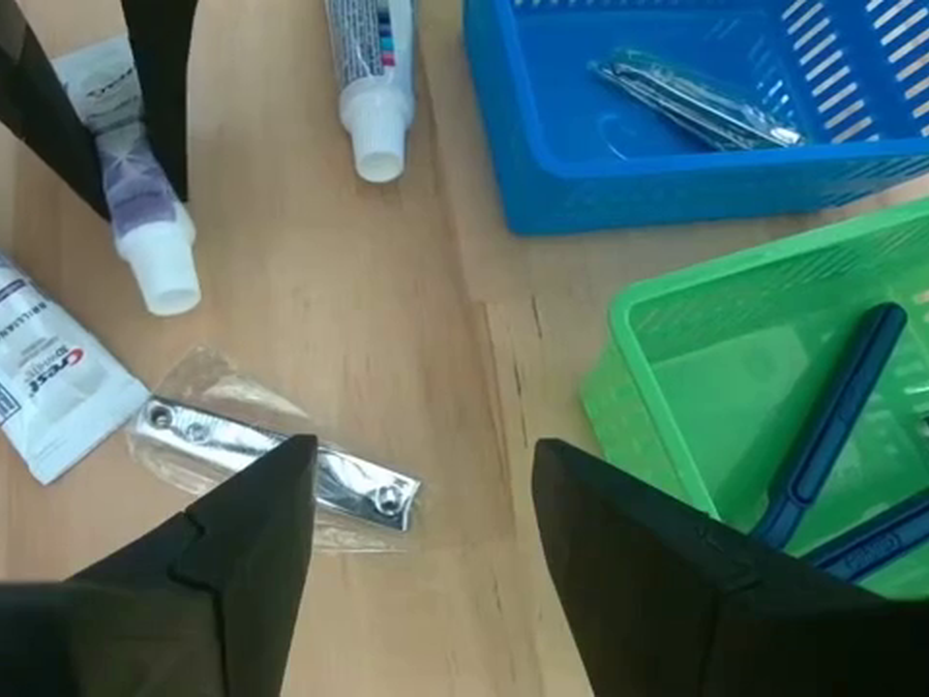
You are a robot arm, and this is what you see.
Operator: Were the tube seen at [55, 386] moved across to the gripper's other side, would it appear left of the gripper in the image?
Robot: No.
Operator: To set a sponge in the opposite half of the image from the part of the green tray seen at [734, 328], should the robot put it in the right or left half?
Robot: Left.
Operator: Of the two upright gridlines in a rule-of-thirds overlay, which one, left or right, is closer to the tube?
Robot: Left.
